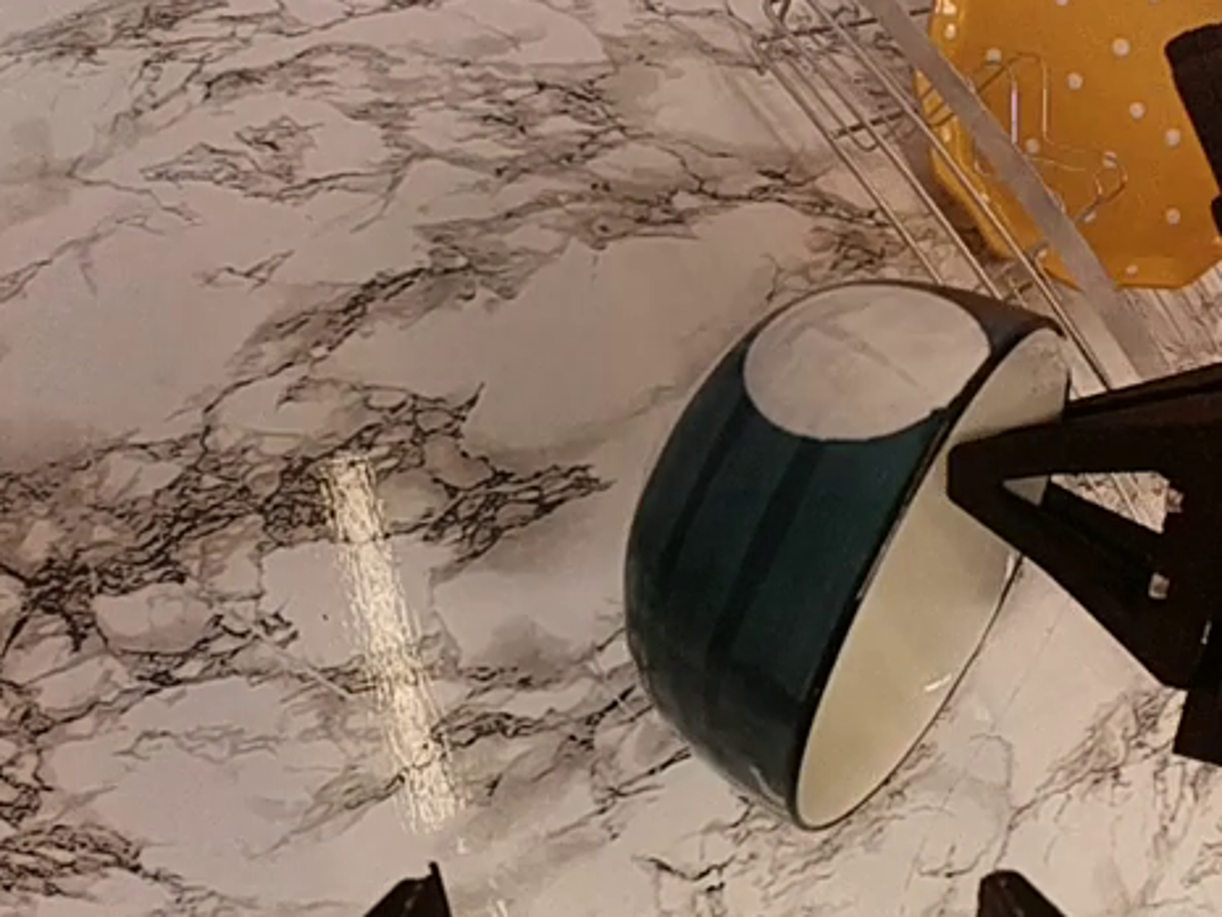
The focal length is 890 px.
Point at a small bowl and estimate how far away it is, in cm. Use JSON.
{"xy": [818, 592], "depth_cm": 13.1}
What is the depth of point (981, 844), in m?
0.326
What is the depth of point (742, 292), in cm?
37.0
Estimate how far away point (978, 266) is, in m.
0.433
